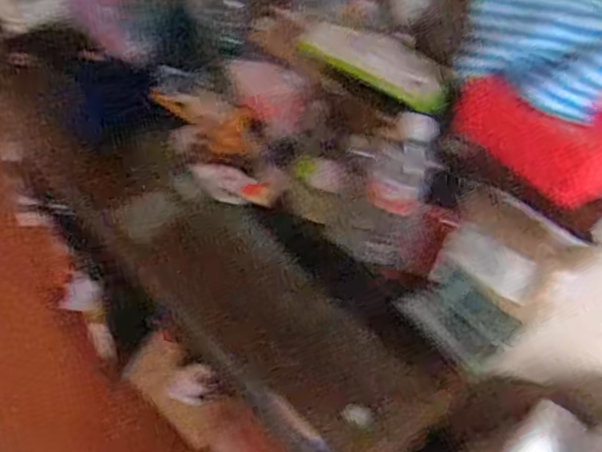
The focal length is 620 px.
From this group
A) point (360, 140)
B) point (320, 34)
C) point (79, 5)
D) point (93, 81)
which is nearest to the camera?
point (360, 140)

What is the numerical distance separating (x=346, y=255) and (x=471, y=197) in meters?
0.186

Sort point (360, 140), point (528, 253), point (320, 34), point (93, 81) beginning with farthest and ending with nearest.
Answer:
point (93, 81), point (320, 34), point (360, 140), point (528, 253)

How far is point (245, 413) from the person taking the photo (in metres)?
1.004

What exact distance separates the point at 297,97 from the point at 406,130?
0.243 meters

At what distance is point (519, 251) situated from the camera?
31.06 inches

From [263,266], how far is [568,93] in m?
0.476

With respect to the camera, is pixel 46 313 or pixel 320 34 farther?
pixel 46 313

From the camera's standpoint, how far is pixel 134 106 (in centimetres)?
102.3

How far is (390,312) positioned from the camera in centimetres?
84.4

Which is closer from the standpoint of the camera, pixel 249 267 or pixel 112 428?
pixel 249 267

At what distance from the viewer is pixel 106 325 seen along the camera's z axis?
4.515ft

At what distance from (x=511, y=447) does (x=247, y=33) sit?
80.8 centimetres

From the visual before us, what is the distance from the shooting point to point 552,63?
0.702 meters

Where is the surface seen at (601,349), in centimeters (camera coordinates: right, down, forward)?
(52.3, 21.5, 108.2)

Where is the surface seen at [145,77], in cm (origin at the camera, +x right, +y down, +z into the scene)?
(-25.6, -24.6, 102.7)

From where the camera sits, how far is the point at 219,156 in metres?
0.933

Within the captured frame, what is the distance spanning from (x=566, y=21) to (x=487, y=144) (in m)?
0.158

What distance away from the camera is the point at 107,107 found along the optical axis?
1039 millimetres

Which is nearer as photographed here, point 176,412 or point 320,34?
point 320,34

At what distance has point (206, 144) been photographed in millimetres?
943

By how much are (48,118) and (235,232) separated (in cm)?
40.7

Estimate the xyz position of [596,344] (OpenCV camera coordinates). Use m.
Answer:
(0.516, 0.207, 1.086)
